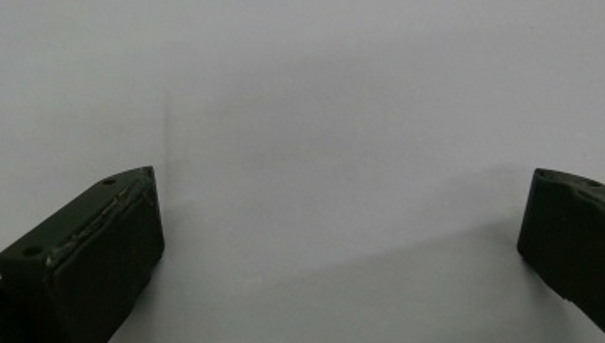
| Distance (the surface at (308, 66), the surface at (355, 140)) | 35 mm |
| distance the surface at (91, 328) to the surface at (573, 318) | 111 mm |
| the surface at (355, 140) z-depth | 127 mm |
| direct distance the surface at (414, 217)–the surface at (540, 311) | 38 mm |
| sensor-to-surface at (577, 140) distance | 106 mm |
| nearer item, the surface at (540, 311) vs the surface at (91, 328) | the surface at (91, 328) |
